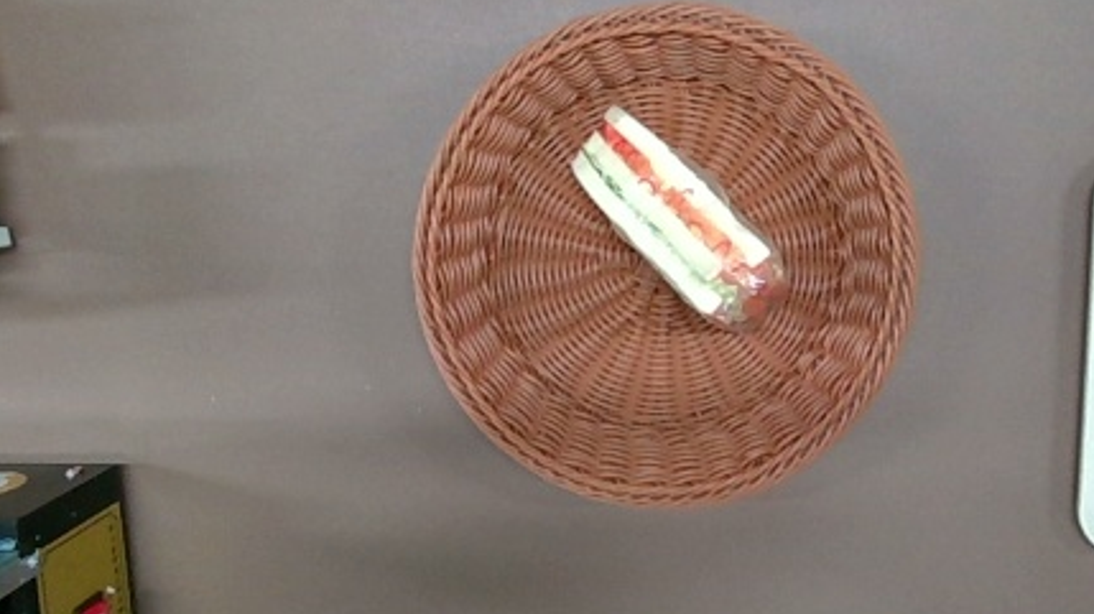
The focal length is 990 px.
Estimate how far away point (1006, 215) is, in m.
0.620
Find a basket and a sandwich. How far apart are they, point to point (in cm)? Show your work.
Basket: at (536, 378), depth ≈ 63.3 cm
Sandwich: at (671, 215), depth ≈ 52.6 cm
Offset in the image plane ≈ 11.9 cm
Depth offset = 63.3 - 52.6 = 10.7 cm
Total distance = √(offset in the image plane² + depth offset²) = √(11.9² + 10.7²) = 16.0 cm
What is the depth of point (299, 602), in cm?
68.0
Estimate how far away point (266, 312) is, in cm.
64.3
